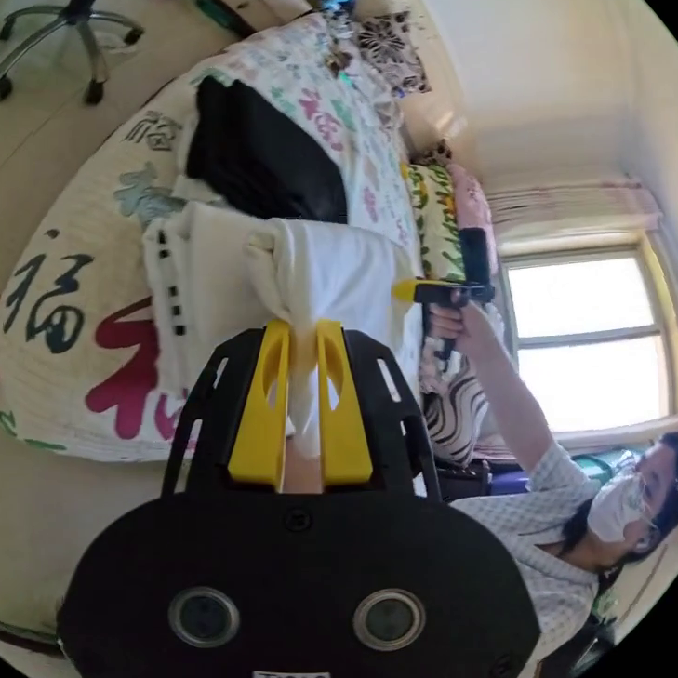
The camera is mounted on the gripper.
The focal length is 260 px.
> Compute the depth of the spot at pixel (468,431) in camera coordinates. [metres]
1.175 metres.
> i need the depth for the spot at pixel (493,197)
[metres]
1.942 metres.
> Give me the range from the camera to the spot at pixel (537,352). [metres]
1.730 metres.
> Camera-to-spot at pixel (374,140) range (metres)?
1.008 metres.
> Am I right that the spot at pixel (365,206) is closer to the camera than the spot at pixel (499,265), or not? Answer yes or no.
Yes.
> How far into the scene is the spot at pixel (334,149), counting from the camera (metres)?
0.643 metres.
